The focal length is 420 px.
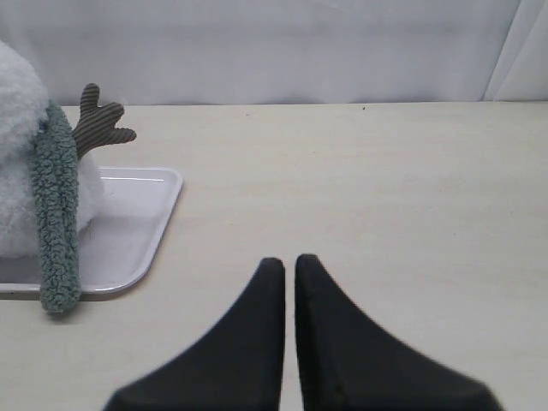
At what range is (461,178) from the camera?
51.0 cm

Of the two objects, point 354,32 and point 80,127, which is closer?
point 80,127

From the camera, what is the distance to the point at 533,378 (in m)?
0.296

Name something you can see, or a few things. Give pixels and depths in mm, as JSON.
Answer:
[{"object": "snowman", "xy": [14, 171], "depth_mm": 335}]

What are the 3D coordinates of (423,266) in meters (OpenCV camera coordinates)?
(0.137, 0.071, 0.385)

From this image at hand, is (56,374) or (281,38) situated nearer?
(56,374)

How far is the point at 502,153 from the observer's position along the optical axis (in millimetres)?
561

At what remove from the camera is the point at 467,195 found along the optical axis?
47.9 cm

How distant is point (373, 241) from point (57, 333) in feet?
0.931

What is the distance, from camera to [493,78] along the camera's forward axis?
689mm

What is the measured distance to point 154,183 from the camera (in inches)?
19.62

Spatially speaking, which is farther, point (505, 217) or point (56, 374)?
point (505, 217)

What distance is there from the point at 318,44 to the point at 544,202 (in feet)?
1.240

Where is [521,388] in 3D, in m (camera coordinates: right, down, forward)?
(0.169, 0.137, 0.290)

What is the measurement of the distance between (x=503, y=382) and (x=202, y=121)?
1.646 feet

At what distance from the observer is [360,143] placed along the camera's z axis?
1.923ft

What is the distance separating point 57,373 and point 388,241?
29.8cm

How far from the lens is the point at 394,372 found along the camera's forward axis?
0.061 meters
